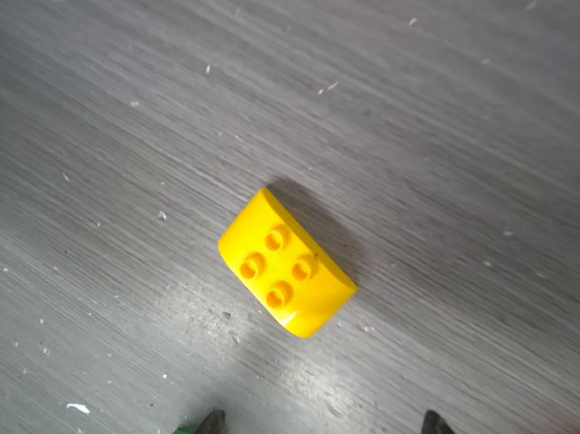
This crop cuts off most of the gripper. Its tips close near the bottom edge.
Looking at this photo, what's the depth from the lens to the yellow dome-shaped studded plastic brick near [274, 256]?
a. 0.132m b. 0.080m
a. 0.132m
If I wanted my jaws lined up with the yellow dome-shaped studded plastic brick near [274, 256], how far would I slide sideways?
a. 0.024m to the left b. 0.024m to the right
a. 0.024m to the left
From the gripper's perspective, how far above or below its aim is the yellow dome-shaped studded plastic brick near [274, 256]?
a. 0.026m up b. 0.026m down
a. 0.026m up
